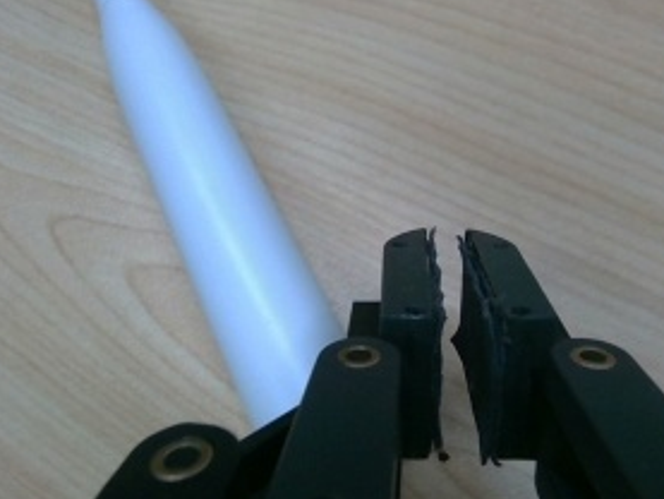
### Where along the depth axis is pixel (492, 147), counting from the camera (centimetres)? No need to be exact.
14 cm

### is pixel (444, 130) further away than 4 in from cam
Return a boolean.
true

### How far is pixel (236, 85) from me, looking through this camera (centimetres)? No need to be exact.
16 cm

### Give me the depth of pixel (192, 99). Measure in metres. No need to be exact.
0.15 m

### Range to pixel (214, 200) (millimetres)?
132 mm

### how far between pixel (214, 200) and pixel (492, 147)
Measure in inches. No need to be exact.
3 in

